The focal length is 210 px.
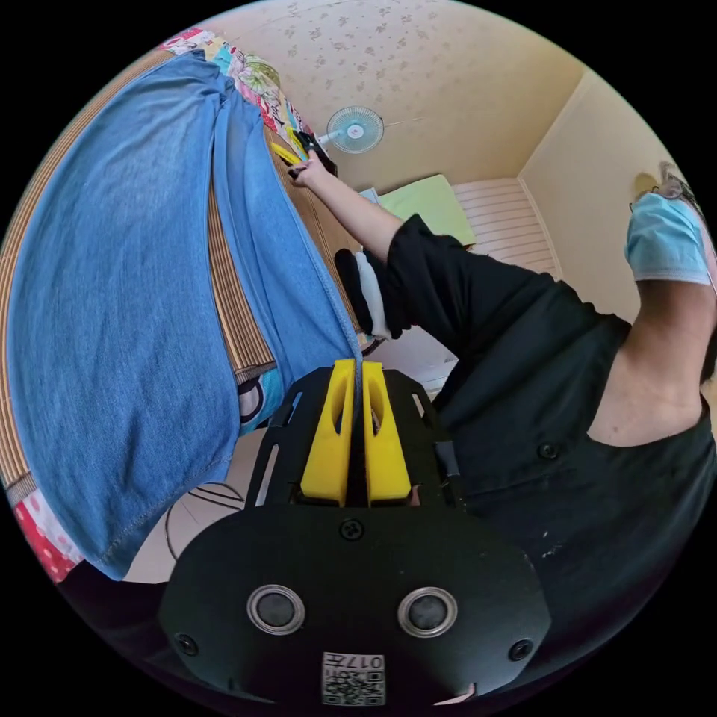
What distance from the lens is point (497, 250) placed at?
2210mm

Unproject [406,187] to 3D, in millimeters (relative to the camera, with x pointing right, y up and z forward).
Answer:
(513, 2076, 1901)

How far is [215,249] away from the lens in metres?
0.210

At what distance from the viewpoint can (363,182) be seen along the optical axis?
1.762 meters

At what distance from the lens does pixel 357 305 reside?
0.789 m

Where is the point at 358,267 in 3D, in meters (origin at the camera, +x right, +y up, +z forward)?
(-0.018, 0.393, 0.797)

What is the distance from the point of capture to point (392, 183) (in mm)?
1873

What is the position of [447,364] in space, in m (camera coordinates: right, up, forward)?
(1.107, 0.021, 2.645)

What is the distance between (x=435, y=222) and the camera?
78.09 inches

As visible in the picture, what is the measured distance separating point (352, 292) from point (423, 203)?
6.867 ft

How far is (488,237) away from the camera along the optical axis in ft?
7.166

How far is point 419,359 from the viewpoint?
269.3 centimetres

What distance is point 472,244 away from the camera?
207.6 centimetres

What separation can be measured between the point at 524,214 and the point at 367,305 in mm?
3185
